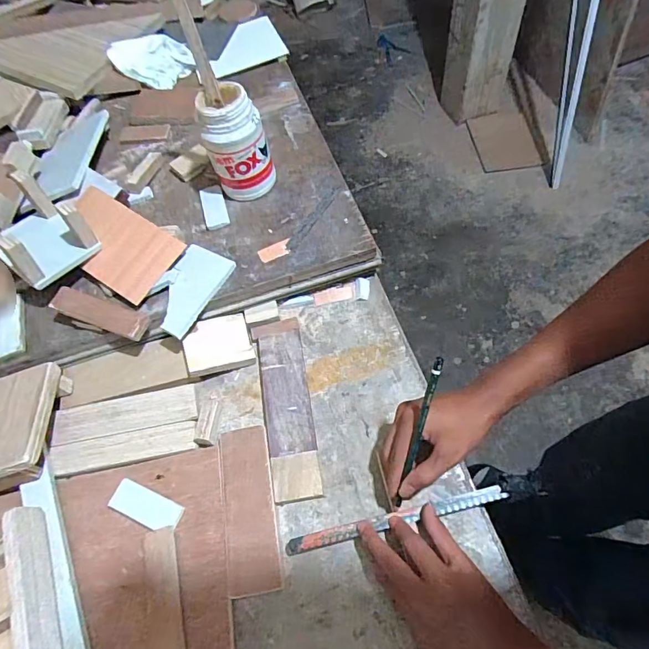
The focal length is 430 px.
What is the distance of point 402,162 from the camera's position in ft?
5.875

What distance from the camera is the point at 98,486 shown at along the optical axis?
0.460 meters

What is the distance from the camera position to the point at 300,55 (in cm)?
214.6

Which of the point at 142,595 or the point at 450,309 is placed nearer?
the point at 142,595

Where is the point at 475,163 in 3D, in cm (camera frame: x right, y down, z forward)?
(61.4, -65.5, 173.1)

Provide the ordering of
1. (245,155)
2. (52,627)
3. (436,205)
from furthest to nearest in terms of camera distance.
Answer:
(436,205), (245,155), (52,627)

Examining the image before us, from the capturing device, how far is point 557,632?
101.0cm

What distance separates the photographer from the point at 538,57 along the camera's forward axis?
1.693m

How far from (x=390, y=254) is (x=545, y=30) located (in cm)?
106.4

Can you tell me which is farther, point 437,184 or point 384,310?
point 437,184

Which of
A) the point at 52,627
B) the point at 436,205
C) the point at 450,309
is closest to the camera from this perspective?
the point at 52,627

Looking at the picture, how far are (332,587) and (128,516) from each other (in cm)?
22.0

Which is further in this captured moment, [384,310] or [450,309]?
[450,309]

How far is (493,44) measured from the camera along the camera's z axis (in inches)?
63.76

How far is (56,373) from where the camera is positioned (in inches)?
19.23

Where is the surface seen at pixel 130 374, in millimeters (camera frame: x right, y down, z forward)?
(-237, 61, 520)

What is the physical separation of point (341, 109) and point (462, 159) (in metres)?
0.621

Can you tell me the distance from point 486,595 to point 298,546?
17.1 centimetres

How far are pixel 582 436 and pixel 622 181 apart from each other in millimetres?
1342

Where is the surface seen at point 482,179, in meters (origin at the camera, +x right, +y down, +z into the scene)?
(0.633, -0.582, 1.703)

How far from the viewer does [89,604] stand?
1.349 feet

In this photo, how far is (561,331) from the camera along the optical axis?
386 millimetres

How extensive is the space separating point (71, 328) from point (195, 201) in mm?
232
